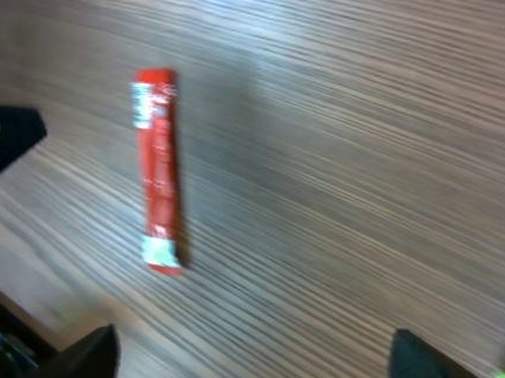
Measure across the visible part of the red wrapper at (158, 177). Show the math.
Real size ≈ 15.9 cm
Edges: (151, 69), (165, 273)
Size in the image = √((165 - 151)² + (273 - 69)²) = 204 px
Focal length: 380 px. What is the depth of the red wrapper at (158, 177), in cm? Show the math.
Distance from the camera = focal length × real size / size in the image = 380 × 15.9 / 204 = 29.6 cm
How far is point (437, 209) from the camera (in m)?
0.209
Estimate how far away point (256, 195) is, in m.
0.259
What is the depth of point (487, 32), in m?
0.183
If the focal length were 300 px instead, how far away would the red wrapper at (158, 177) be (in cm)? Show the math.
Distance from the camera = focal length × real size / size in the image = 300 × 15.9 / 204 = 23.4 cm
